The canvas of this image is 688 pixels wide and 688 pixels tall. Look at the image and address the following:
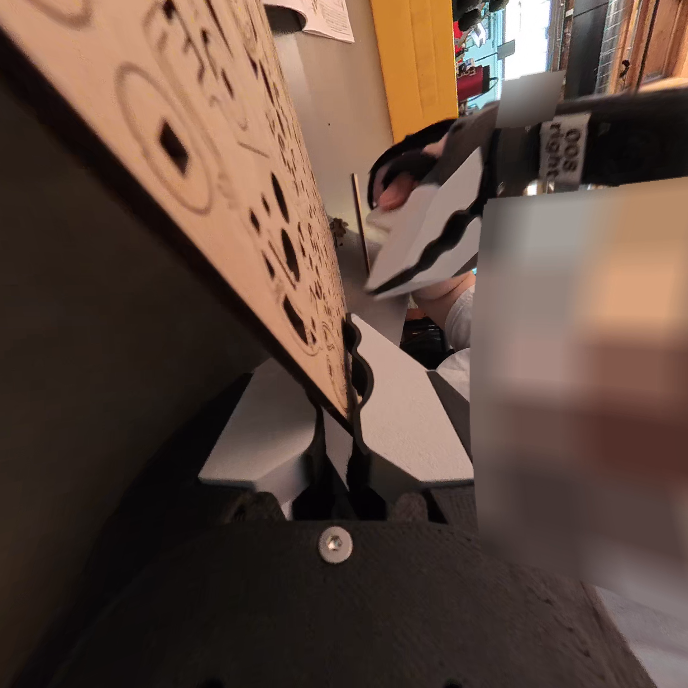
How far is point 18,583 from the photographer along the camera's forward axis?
6.9 centimetres

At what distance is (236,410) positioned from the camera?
82mm

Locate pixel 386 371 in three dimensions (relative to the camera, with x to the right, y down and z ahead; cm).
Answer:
(1.4, 0.9, 9.6)

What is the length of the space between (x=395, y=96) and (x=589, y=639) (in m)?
0.598

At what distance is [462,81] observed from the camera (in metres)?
0.776

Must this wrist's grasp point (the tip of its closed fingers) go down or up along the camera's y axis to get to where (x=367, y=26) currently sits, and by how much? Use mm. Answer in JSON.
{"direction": "up", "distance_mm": 408}

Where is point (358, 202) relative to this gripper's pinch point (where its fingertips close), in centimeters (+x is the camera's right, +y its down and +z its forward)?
(1.5, -13.4, 15.0)

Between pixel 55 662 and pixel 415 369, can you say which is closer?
pixel 55 662

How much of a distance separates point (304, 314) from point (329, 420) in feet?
0.538

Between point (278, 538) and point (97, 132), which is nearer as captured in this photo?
point (97, 132)

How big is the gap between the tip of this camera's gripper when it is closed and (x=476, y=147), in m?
0.123

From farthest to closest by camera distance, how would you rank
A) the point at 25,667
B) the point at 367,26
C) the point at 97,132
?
the point at 367,26, the point at 25,667, the point at 97,132

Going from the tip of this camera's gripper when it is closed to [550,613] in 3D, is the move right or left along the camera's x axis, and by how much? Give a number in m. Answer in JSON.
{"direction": "right", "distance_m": 0.031}

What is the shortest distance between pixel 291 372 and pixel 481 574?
4.7cm

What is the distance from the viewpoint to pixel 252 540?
0.166ft

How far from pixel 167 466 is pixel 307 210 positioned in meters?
0.092

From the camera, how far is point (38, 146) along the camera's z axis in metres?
0.077

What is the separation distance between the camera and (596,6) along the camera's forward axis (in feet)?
13.328

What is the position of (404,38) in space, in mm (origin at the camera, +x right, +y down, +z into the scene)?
(87, -436, 411)

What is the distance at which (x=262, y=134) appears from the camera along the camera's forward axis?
6.8 centimetres

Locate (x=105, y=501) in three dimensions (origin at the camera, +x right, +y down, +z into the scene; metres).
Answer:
(-0.071, 0.047, 0.086)

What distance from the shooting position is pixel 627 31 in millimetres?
3904

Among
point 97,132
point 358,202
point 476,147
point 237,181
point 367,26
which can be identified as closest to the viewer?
point 97,132

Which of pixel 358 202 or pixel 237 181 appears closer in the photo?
pixel 237 181

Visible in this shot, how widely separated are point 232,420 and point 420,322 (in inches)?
51.56

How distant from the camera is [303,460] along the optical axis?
7.0cm

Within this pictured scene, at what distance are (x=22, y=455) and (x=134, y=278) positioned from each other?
5.6 cm
